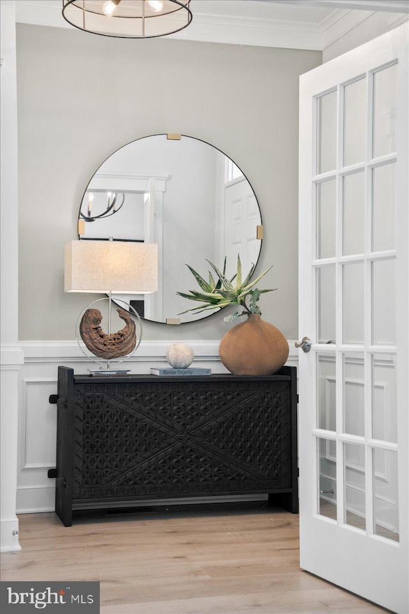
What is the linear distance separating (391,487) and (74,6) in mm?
2062

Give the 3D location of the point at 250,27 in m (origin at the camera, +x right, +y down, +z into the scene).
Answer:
(0.28, -1.69, 4.26)

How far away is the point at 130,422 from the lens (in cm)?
360

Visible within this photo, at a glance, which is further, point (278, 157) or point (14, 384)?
point (278, 157)

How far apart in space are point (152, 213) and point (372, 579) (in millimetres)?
2375

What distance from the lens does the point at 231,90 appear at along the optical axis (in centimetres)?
428

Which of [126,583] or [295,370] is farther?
[295,370]

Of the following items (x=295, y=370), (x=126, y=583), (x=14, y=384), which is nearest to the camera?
(x=126, y=583)

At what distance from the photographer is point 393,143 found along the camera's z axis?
8.08 feet

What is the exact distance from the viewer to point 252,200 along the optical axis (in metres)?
4.28

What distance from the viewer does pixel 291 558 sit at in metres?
3.04

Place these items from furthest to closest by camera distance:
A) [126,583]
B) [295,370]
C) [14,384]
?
1. [295,370]
2. [14,384]
3. [126,583]

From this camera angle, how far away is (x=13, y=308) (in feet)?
10.4

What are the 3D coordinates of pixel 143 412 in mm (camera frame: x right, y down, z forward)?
(-315, 543, 3621)

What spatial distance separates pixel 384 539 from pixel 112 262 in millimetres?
1962

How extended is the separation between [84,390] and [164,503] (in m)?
0.89

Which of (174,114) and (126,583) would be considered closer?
(126,583)

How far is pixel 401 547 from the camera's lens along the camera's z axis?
7.74ft

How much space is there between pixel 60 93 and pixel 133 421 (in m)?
1.90

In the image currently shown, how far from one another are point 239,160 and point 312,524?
7.61 ft

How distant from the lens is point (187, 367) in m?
3.87

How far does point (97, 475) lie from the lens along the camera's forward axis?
3.54 metres

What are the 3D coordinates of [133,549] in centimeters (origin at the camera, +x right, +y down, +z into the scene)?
(-32, 109, 316)
